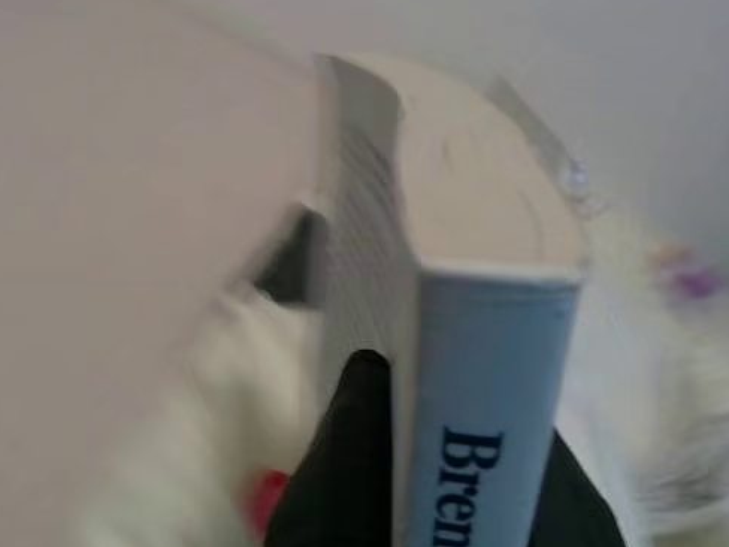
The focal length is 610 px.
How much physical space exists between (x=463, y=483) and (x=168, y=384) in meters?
0.30

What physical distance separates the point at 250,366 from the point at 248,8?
65.3cm

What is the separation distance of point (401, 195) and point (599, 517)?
0.138ft

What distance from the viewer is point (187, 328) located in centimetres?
37.1

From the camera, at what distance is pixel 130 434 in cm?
29.8

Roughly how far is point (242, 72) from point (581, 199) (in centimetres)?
46.7

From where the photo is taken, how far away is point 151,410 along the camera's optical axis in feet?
1.03

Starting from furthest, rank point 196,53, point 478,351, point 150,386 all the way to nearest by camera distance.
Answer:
1. point 196,53
2. point 150,386
3. point 478,351

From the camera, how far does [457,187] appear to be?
0.227 ft

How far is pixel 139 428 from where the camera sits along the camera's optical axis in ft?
0.99

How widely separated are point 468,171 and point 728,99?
942mm

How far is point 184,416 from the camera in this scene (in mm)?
316

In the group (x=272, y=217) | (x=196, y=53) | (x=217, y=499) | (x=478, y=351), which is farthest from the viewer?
(x=196, y=53)

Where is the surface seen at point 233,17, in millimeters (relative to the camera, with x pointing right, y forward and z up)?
(-180, 861, 354)

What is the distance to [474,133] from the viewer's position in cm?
8.3

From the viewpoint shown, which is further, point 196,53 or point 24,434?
point 196,53

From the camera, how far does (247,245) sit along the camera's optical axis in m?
0.47

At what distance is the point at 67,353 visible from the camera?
0.33 m

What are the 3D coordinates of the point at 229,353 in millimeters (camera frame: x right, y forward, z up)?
(-80, 364, -48)

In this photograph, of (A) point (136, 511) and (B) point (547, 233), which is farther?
(A) point (136, 511)

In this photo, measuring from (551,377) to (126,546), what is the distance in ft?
0.83

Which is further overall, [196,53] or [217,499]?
[196,53]

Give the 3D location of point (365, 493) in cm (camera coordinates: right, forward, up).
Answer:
(0.0, 6.7, -2.5)
